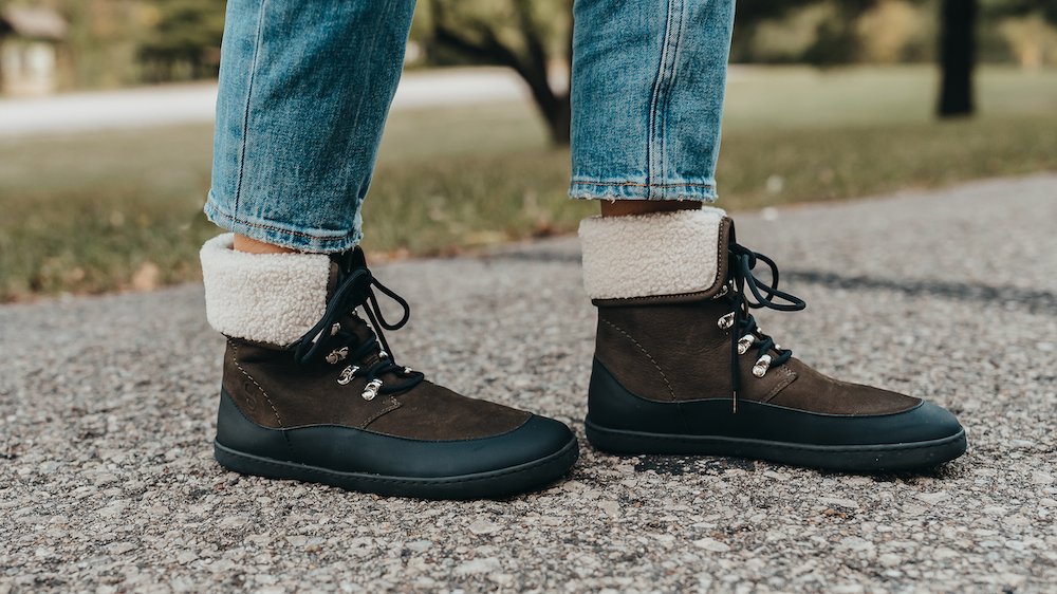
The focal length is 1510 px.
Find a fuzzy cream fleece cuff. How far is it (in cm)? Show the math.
Pixel: (650, 254)
Opposite edges: (583, 262), (718, 244)
Size in the image = √((718 - 583)² + (262 - 244)²) = 136 px
Real size ≈ 9.8 cm
Distance from the camera = focal length · real size / size in the image = 1510 · 9.8 / 136 = 108.8 cm
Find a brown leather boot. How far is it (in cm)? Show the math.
Pixel: (726, 360)
Opposite edges: (583, 268), (929, 465)
Size in the image = √((929 - 583)² + (465 - 268)²) = 398 px
Real size ≈ 29.0 cm
Distance from the camera = focal length · real size / size in the image = 1510 · 29.0 / 398 = 110.0 cm
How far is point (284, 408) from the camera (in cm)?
109.1
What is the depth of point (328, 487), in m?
1.096
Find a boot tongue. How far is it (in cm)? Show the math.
Pixel: (351, 315)
Opposite edges: (340, 254), (368, 366)
Size in the image = √((368 - 340)² + (366 - 254)²) = 115 px
Real size ≈ 8.2 cm
Distance from the camera = focal length · real size / size in the image = 1510 · 8.2 / 115 = 107.7 cm
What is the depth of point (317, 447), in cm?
108.5
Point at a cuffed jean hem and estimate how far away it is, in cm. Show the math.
Pixel: (282, 231)
Opposite edges: (206, 215), (352, 246)
Size in the image = √((352 - 206)² + (246 - 215)²) = 149 px
Real size ≈ 10.3 cm
Distance from the camera = focal length · real size / size in the image = 1510 · 10.3 / 149 = 104.4 cm
